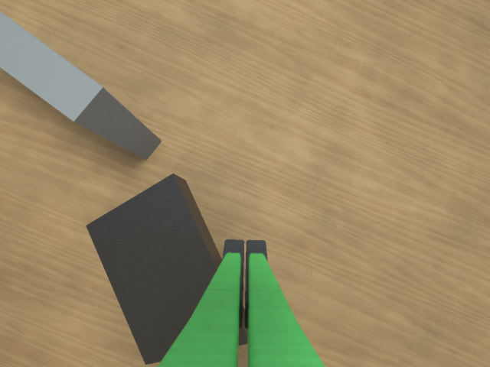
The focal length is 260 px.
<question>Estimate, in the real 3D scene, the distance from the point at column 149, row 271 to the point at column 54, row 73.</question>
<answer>15.6 centimeters.</answer>
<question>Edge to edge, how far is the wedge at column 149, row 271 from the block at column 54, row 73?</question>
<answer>3.3 centimeters.</answer>
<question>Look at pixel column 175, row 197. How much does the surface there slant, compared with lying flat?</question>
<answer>28 deg.</answer>
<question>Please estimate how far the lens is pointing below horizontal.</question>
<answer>84 deg.</answer>
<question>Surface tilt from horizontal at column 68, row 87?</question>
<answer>0 deg.</answer>
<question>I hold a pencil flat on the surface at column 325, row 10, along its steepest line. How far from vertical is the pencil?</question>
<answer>90 deg.</answer>
